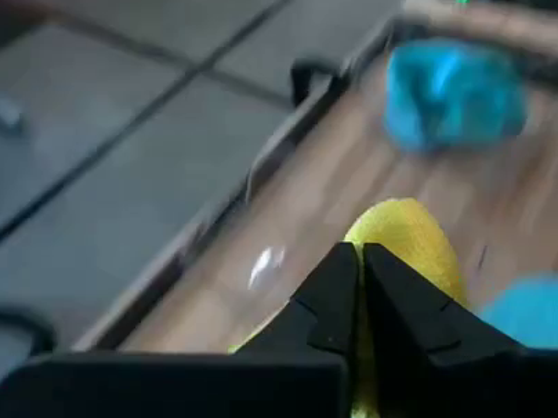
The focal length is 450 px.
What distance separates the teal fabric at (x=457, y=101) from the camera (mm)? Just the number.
555
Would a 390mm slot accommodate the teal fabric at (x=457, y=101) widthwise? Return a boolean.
true
